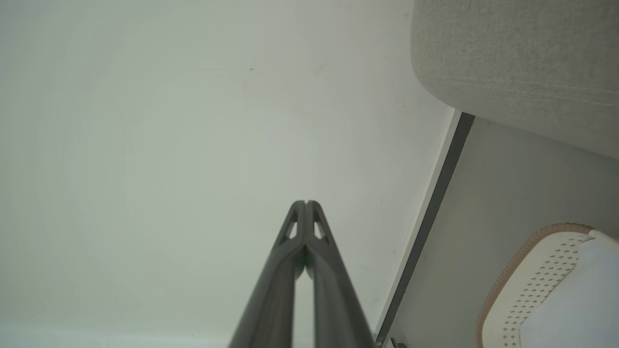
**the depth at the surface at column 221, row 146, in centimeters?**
That's 62.6 centimeters.

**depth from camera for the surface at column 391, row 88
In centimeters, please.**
Somewhere near 59.0 centimeters.

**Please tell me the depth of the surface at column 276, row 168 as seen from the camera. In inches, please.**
Its depth is about 26.3 inches.

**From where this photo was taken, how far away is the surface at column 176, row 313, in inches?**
Around 36.0 inches.

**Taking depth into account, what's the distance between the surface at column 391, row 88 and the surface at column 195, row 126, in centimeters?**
About 50.7 centimeters.

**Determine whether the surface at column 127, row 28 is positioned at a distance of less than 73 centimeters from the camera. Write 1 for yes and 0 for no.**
1

